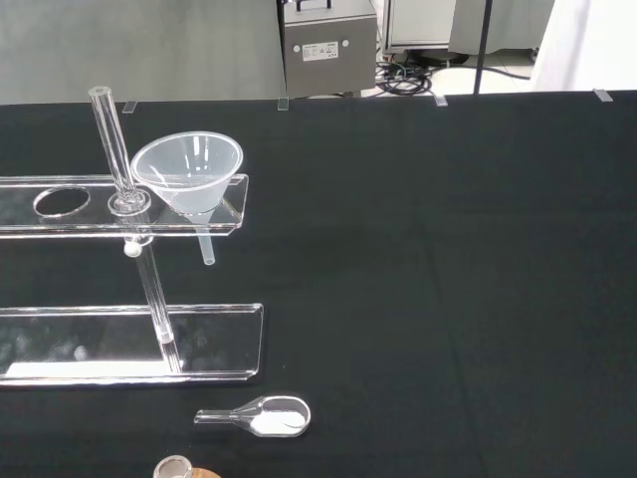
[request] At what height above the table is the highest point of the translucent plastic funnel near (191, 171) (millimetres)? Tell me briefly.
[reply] Its top is 226 mm up.
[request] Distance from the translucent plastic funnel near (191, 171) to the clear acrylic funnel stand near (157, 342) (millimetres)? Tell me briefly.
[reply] roughly 211 mm
